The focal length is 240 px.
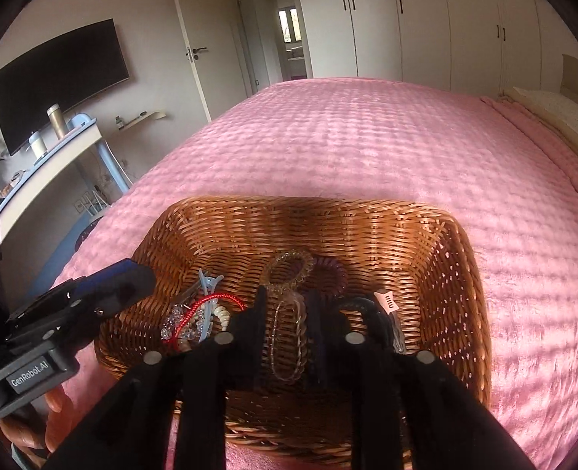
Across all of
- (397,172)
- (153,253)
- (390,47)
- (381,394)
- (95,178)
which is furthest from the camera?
(390,47)

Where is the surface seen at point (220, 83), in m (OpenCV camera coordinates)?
(-0.693, -1.527, 1.934)

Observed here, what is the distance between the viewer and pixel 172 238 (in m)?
0.23

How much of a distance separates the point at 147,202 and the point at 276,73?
371.1cm

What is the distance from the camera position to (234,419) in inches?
3.74

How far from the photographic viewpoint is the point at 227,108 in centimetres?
216.1

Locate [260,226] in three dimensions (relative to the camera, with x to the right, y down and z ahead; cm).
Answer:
(-2.7, -0.9, 22.7)

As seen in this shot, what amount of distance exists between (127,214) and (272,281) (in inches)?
13.33

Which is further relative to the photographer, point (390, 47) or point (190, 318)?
point (390, 47)

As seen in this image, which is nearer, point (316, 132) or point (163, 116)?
point (316, 132)

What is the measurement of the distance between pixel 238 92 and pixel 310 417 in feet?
9.29

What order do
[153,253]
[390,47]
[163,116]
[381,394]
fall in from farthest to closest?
[163,116]
[390,47]
[153,253]
[381,394]

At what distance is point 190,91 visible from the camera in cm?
165.2

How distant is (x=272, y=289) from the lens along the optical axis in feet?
0.62

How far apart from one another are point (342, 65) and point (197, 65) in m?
1.24

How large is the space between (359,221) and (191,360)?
170mm

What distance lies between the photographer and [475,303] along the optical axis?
111 millimetres

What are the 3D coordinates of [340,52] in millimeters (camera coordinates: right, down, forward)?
(386, -1392, 1355)

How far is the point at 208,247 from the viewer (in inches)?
10.03

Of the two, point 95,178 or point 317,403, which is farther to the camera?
point 95,178

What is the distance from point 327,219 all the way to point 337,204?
16 millimetres

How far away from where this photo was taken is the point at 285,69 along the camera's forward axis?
328.1 cm

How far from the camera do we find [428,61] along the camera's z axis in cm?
116.6
